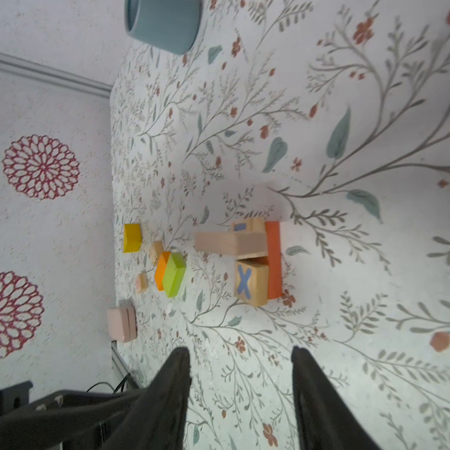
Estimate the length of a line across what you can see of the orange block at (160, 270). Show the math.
Real span ~ 6.4 cm
Edge pixels: (157, 289), (165, 251)
Span in the image = sqrt((165 - 157)**2 + (289 - 251)**2) = 39 px
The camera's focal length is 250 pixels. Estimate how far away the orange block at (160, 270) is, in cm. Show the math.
Distance from the camera = focal length * real span / span in the image = 250 * 6.4 / 39 = 41.0 cm
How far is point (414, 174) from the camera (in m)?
0.14
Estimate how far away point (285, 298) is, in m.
0.21
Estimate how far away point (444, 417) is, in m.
0.13
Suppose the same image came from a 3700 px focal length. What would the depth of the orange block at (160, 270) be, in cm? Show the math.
Distance from the camera = focal length * real span / span in the image = 3700 * 6.4 / 39 = 607.2 cm
